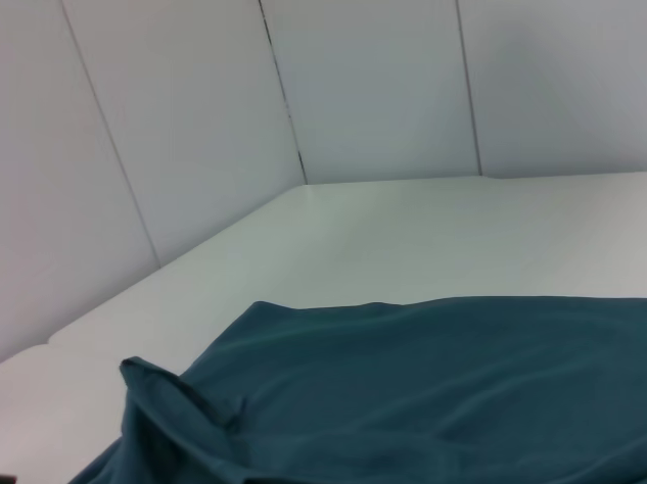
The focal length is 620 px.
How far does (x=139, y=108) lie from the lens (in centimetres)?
97.8

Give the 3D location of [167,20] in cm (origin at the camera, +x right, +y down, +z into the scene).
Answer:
(-25.1, -35.6, 100.9)

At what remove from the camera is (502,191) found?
931 mm

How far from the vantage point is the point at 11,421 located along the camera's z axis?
25.85 inches

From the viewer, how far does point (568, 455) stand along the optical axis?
0.409 m

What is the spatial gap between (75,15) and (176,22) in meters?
0.180

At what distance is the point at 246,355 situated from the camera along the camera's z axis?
0.639 metres

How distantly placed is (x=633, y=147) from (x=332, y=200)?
0.486 m

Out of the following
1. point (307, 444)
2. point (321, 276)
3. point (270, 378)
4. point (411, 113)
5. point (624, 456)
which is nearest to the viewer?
point (624, 456)

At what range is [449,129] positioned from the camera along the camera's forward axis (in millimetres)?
1034

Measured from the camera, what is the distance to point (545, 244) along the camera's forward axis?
2.378 feet

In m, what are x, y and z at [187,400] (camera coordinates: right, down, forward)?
(-0.117, 0.137, 0.535)

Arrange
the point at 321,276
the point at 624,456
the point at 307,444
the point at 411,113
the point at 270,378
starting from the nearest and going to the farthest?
1. the point at 624,456
2. the point at 307,444
3. the point at 270,378
4. the point at 321,276
5. the point at 411,113

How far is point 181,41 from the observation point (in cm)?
103.3

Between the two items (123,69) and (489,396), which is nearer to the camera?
(489,396)

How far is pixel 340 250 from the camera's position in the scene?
0.874 m

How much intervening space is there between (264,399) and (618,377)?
0.962 ft

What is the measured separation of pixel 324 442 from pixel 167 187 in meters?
0.651

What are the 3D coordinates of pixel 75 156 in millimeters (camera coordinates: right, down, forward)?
(-354, -122, 896)

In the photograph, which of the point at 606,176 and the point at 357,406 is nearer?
the point at 357,406

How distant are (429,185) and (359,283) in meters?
0.360

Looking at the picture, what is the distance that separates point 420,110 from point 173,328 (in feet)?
1.829

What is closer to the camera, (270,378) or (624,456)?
(624,456)
